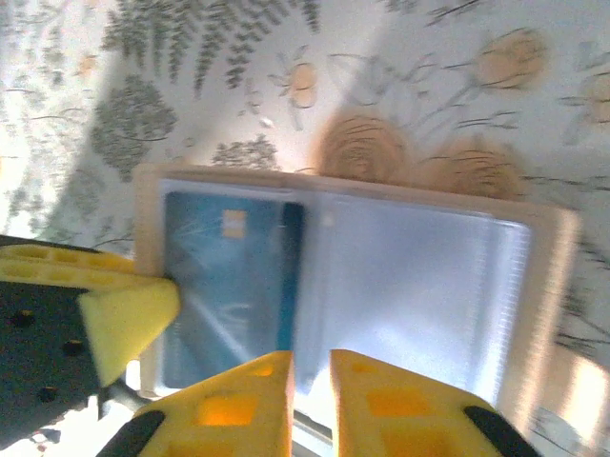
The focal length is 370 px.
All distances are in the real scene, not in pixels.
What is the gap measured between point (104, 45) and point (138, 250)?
13.5 cm

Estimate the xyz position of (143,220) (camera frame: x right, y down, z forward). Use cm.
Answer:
(-6.6, -0.3, 14.8)

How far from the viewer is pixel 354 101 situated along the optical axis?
0.138 meters

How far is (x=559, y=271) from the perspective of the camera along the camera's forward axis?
0.109 meters

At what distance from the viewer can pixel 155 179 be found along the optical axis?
143 millimetres

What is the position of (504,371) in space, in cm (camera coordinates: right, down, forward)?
(6.2, 4.6, 11.7)

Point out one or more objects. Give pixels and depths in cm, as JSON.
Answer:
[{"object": "blue credit card", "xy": [229, 286], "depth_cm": 14.6}, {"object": "card holder", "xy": [544, 286], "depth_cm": 10.9}]

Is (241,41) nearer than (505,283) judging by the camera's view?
No

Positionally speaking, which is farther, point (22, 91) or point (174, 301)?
point (22, 91)

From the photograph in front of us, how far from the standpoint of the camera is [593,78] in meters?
0.102

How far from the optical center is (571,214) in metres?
0.108

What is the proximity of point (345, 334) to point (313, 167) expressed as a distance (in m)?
0.067

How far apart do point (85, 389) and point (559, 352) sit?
0.508 ft

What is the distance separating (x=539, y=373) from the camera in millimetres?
117

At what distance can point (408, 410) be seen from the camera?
0.072 m

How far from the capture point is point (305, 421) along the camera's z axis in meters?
0.170

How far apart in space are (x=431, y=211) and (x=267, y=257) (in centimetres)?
6.1

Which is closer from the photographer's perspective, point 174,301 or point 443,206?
point 443,206
